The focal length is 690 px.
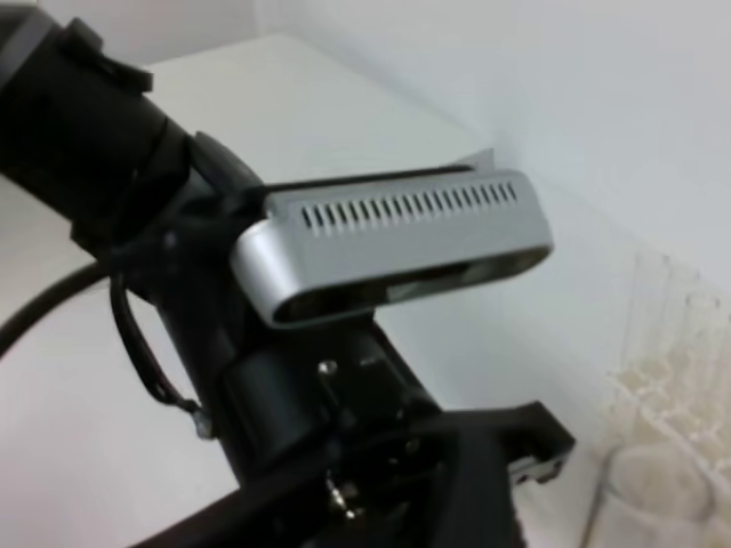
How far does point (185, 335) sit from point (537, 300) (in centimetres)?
43.2

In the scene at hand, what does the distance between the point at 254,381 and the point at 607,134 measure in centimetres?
57.6

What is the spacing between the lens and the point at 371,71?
3.498 ft

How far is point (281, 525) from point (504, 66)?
2.322 feet

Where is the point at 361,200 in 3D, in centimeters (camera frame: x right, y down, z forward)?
(0.2, -2.7, 19.8)

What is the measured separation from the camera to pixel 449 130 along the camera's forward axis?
2.946ft

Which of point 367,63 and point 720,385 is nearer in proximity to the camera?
point 720,385

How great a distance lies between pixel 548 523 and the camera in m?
0.427

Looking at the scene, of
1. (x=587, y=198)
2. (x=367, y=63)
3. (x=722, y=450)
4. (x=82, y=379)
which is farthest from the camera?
(x=367, y=63)

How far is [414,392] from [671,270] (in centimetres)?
23.7

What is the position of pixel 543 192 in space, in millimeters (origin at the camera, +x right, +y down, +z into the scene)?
(205, -110, 750)

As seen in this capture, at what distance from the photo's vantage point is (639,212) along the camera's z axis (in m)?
0.678

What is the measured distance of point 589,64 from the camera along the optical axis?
673 mm

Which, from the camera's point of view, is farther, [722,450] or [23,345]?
[23,345]

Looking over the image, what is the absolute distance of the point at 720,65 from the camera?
21.53 inches

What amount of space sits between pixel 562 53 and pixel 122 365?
0.514m

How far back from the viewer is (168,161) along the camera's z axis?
0.871 ft

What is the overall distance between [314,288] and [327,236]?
0.016 metres

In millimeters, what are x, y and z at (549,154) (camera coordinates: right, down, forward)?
(217, -154, 769)

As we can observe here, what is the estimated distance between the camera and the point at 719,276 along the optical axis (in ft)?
2.025

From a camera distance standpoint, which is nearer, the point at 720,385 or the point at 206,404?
the point at 206,404

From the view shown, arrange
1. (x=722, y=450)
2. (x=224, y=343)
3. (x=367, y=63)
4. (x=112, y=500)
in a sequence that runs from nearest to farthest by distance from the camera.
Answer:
(x=224, y=343), (x=722, y=450), (x=112, y=500), (x=367, y=63)

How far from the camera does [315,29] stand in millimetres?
1194
